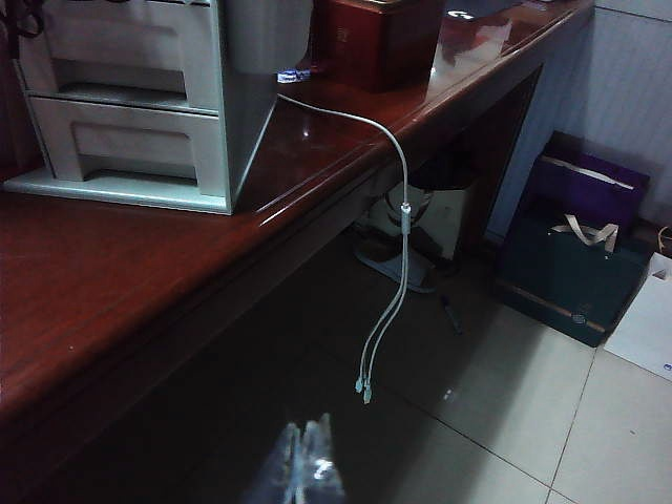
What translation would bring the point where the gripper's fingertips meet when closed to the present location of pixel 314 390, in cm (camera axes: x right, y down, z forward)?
(-5.5, 28.8, 101.6)

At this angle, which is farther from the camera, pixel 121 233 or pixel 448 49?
pixel 448 49

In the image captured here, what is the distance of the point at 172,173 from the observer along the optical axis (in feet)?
1.083

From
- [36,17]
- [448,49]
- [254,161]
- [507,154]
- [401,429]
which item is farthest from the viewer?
[507,154]

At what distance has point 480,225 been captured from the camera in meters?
1.508

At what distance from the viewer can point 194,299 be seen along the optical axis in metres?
0.286

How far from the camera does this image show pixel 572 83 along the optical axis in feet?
4.009

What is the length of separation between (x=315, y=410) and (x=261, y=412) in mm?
118

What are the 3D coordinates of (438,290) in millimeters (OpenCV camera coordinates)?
(289, 119, 1430)

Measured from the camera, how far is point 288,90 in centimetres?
51.8

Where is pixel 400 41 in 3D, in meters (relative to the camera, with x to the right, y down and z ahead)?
(0.064, -0.228, 0.524)

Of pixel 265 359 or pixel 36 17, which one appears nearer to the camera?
pixel 36 17

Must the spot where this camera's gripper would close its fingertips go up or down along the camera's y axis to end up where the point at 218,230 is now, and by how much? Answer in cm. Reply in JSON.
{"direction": "up", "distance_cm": 5.0}

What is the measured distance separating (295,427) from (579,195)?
0.913m

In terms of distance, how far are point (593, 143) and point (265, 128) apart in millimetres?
1120

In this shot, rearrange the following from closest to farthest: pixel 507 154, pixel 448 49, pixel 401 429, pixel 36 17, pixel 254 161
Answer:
1. pixel 36 17
2. pixel 254 161
3. pixel 448 49
4. pixel 401 429
5. pixel 507 154

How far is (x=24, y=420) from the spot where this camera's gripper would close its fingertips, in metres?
0.184

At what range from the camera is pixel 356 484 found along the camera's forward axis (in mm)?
949

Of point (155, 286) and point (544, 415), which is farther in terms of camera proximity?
point (544, 415)

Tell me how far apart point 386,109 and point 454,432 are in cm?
81.3

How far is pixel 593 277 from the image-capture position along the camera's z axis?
1.224m

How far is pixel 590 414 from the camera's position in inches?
44.78

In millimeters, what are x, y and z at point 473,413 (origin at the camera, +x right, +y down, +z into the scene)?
(303, 376, 1107)

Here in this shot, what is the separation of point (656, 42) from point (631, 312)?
25.22 inches

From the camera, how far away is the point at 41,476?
0.773 feet

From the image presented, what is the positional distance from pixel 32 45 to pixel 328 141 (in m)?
0.231

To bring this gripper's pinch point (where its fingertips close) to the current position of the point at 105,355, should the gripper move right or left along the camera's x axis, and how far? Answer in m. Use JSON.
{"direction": "left", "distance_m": 0.111}
